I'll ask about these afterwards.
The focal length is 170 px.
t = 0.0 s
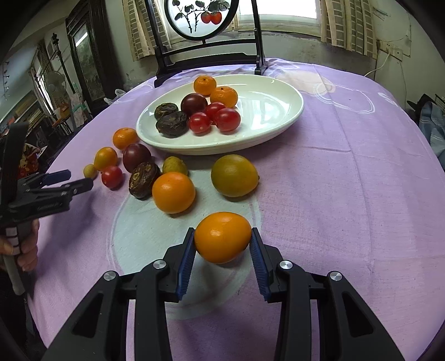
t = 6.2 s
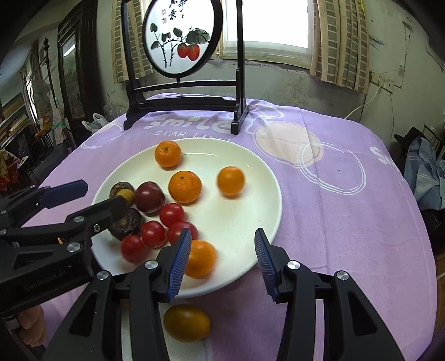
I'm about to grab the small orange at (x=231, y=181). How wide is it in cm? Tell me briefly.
About 3.6 cm, judging by the image.
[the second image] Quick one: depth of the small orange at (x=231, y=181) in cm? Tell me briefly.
The camera is 20.9 cm from the small orange at (x=231, y=181).
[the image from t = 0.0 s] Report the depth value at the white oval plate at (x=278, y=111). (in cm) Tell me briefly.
22.9 cm.
